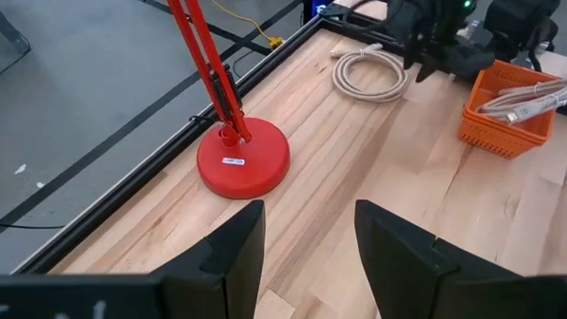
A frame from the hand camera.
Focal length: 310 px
If I'm looking through this camera, how far away is the spot at (131,132), in m? Return JSON.
Answer: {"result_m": 1.73}
Could you estimate how far the spot at (520,24) is from the camera, in m? Return JSON.
Answer: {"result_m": 0.49}
Between the spot at (7,232) and the spot at (247,61), which is nearer the lens? Return JSON.
Answer: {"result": "spot at (7,232)"}
closest to cam between the spot at (1,131) and the spot at (205,244)? Return JSON.
Answer: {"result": "spot at (205,244)"}
